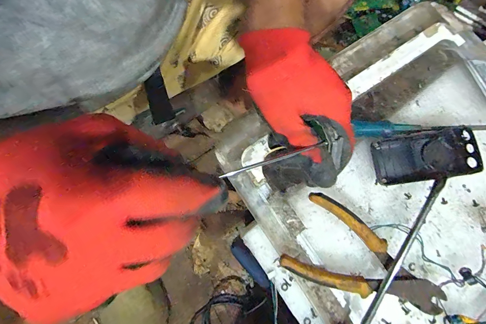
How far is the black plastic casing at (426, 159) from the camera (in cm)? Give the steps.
Edges: (372, 162), (478, 147)
Physical size parallel to the image plane ≈ 12.8 cm
Apparent size = √((478 - 372)² + (162 - 147)²) = 107 px
Focal length ≈ 280 px
Distance = focal length × physical size / apparent size = 280 × 12.8 / 107 = 33.5 cm
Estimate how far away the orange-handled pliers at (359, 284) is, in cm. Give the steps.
Edges: (309, 194), (442, 312)
Physical size parallel to the image plane ≈ 18.7 cm
Apparent size = √((442 - 309)² + (312 - 194)²) = 178 px
Distance = focal length × physical size / apparent size = 280 × 18.7 / 178 = 29.4 cm
